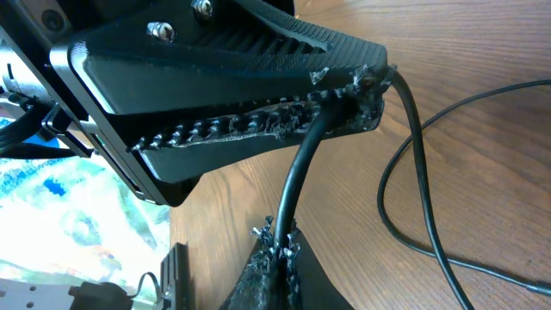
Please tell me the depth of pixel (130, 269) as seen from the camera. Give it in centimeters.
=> 93.1 centimeters
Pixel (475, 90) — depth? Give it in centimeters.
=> 26.7 centimeters
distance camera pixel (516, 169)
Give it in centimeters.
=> 20.8 centimeters
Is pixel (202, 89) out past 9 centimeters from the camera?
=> no
